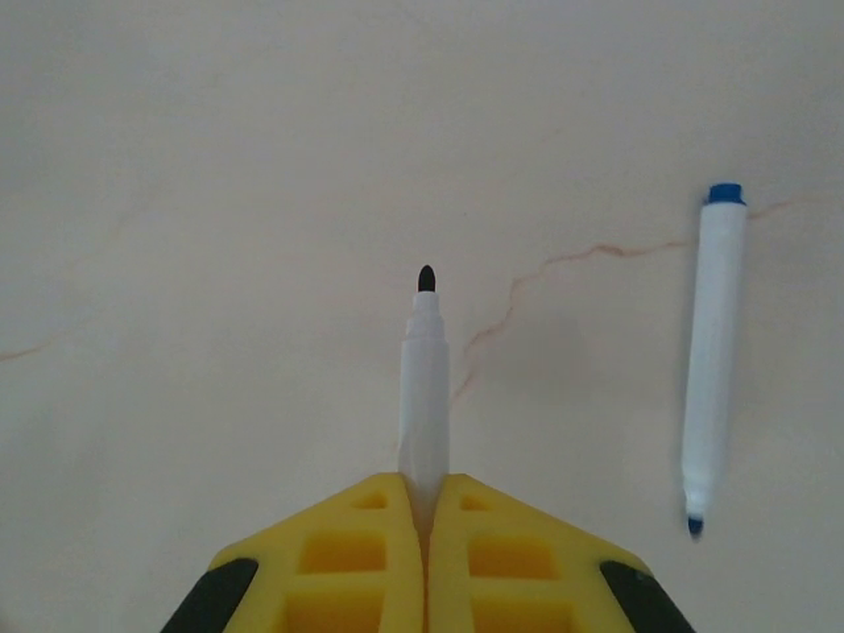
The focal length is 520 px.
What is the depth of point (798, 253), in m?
0.13
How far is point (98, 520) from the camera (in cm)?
16.2
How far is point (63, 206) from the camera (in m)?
0.17
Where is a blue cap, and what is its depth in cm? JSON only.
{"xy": [725, 191], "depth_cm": 12.7}
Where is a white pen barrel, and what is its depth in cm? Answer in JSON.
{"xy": [719, 251], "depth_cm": 12.6}
